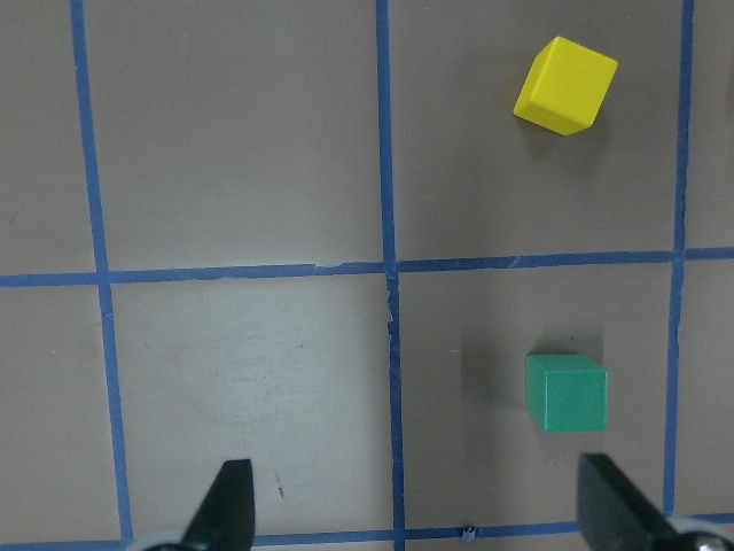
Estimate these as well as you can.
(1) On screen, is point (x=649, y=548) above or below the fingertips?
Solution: below
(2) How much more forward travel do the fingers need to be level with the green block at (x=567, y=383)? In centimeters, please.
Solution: 24.5 centimeters
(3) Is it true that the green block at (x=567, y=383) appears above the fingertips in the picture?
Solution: yes
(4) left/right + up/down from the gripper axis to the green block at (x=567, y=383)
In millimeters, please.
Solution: right 139 millimeters / down 51 millimeters
